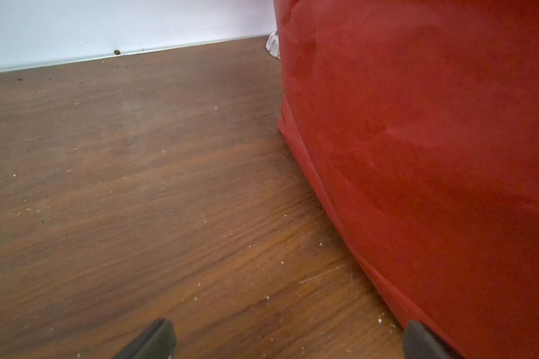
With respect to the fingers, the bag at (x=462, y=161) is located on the right.
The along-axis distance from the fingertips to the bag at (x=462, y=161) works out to 1 inch.
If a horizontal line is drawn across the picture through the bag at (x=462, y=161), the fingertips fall below it.
